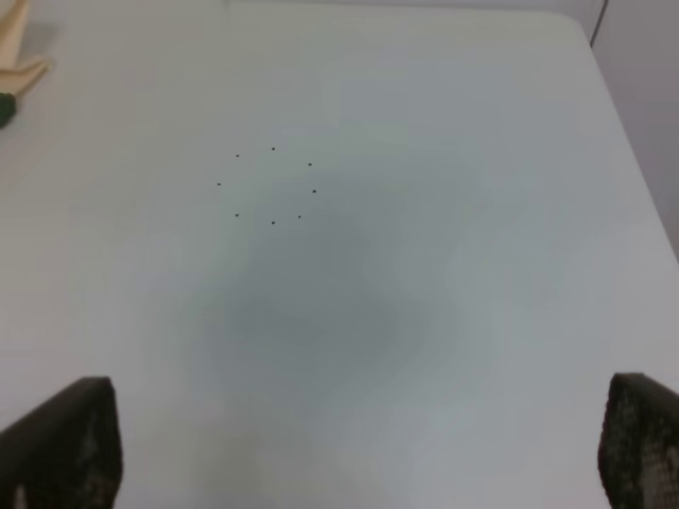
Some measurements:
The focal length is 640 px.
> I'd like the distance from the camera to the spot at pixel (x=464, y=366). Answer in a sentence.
It's 40.7 centimetres away.
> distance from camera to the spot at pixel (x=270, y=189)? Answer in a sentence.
The depth is 50.8 centimetres.
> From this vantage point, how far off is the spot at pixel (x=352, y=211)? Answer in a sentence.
That's 49.3 centimetres.
